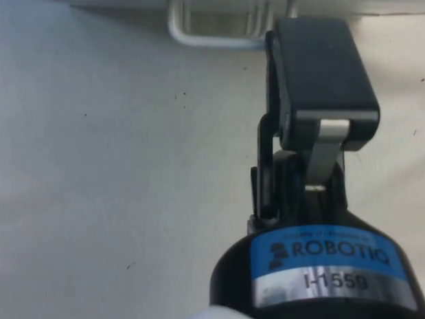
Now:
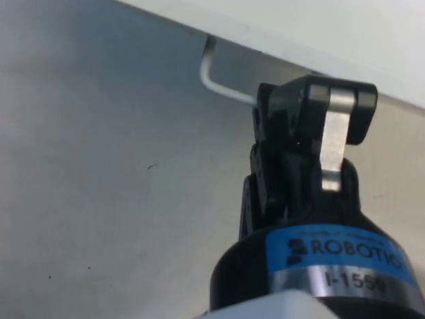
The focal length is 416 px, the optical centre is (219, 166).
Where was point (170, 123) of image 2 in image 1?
[137, 226]
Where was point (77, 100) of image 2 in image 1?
[47, 225]
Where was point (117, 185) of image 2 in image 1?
[103, 287]
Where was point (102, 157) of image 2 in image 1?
[83, 268]
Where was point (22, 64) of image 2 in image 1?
out of view
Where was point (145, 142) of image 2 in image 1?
[119, 247]
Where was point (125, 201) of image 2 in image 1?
[114, 299]
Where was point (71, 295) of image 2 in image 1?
out of view
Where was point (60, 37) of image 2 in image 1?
[15, 175]
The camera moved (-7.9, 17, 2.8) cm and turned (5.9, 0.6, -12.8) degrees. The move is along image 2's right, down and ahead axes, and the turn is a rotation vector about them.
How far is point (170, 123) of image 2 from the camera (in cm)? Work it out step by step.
Same point in image 1: (137, 226)
Lens distortion: small
Corrected for the turn = (137, 226) rotated by (-5.9, -0.6, 12.8) degrees = (115, 250)
Parallax in y = 250 - 123 = 127 px
Pixels from centre = 250 - 166 = 84 px
Depth = (focal length · move down - pixels from centre · move ahead) / parallax = (416 · 17 - 84 · 2.8) / 127 = (7072 - 235.2) / 127 = 6836.8 / 127 = 53.8 cm
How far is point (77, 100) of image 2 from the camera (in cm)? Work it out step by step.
Same point in image 1: (47, 225)
Lens distortion: small
Corrected for the turn = (47, 225) rotated by (-5.9, -0.6, 12.8) degrees = (25, 228)
Parallax in y = 228 - 100 = 128 px
Pixels from centre = 228 - 166 = 62 px
Depth = (focal length · move down - pixels from centre · move ahead) / parallax = (416 · 17 - 62 · 2.8) / 128 = (7072 - 173.6) / 128 = 6898.4 / 128 = 53.9 cm
